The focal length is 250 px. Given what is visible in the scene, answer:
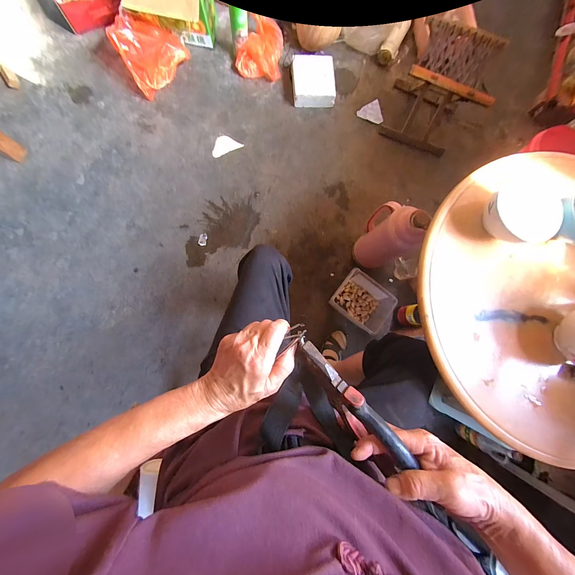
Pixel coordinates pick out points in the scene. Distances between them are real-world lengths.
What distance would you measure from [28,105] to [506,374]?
166.2cm

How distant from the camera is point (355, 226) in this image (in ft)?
3.309

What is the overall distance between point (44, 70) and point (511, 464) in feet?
6.826

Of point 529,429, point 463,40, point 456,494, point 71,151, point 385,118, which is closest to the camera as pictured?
point 456,494

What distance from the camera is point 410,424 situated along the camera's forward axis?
448 millimetres

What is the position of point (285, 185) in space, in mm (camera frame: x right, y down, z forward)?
(-9, -409, 1001)

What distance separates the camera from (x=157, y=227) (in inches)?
37.22

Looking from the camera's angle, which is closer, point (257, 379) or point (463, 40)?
point (257, 379)

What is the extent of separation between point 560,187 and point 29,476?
0.837m

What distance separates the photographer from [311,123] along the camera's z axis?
1.028 metres

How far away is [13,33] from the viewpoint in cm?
92.3

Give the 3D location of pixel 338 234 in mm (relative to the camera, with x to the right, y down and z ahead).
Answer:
(204, -210, 995)

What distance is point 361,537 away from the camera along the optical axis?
0.610ft

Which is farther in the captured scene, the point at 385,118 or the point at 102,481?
the point at 385,118

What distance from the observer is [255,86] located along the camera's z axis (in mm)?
1017

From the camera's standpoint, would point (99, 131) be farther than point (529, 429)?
Yes

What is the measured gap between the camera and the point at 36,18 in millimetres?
935

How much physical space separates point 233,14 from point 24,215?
1.024 m

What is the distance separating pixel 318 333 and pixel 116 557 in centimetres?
81.5

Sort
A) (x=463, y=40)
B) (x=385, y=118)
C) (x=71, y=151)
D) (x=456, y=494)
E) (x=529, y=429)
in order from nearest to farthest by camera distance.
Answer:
(x=456, y=494) < (x=529, y=429) < (x=463, y=40) < (x=71, y=151) < (x=385, y=118)

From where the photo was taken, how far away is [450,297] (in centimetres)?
47.9

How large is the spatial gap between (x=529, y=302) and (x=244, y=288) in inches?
21.73

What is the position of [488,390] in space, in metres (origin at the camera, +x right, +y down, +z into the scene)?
(0.366, 0.188, 0.457)
